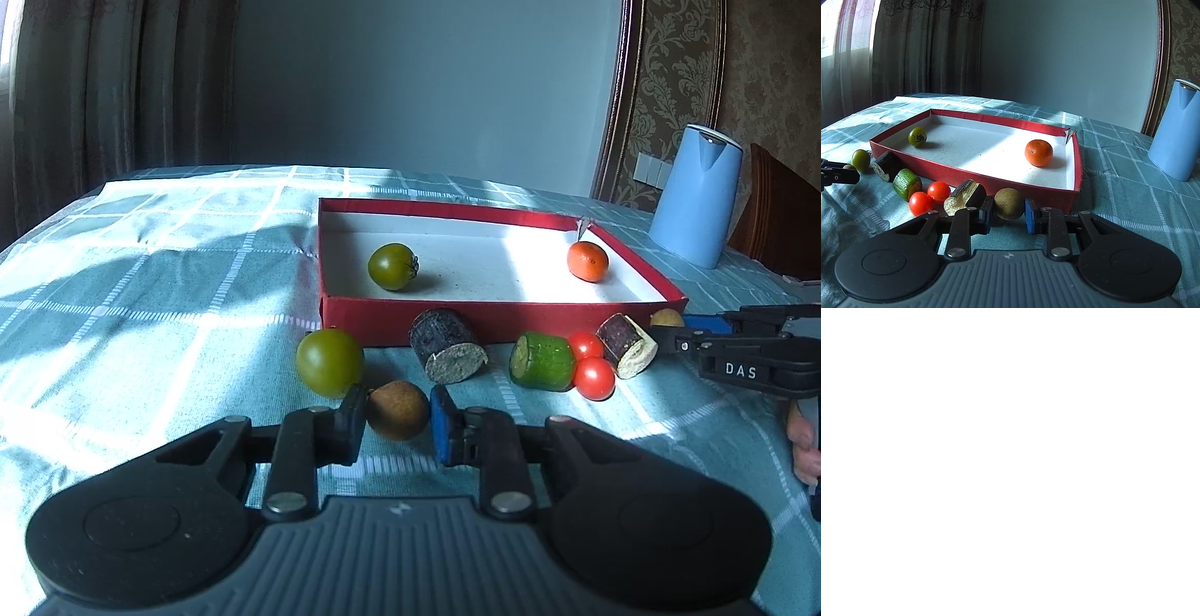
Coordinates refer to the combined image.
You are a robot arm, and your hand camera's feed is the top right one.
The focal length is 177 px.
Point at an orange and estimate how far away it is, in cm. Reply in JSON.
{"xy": [1038, 153], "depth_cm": 25.3}
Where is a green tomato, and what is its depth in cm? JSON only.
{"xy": [917, 136], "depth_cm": 26.9}
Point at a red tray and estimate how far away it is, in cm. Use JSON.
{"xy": [972, 176], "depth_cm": 18.6}
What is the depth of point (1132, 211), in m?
0.189
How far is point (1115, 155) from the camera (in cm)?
33.3
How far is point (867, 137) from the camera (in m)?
0.302
